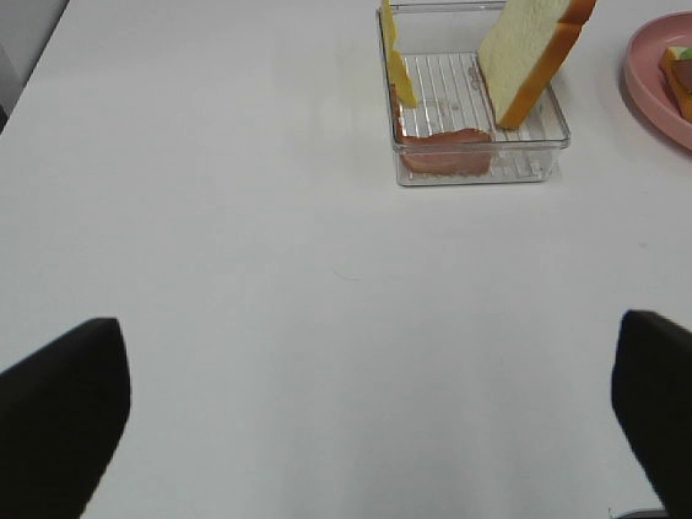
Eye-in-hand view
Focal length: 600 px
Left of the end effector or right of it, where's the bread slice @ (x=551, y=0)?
Right.
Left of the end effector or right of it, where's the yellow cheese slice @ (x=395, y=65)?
Right.
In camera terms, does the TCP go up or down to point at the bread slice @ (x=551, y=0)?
Up.
